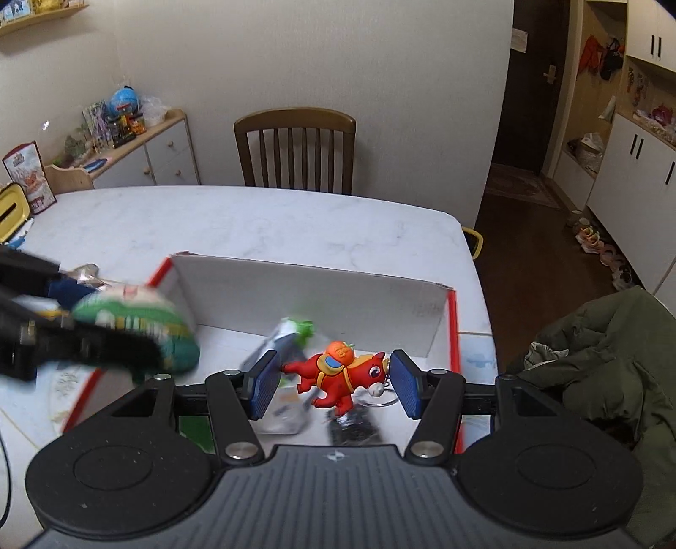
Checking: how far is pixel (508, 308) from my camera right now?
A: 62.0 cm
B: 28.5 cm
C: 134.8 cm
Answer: C
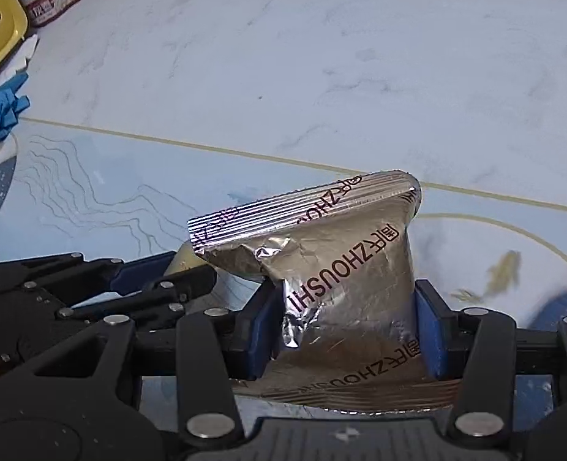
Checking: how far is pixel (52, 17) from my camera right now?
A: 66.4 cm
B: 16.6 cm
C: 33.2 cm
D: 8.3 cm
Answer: A
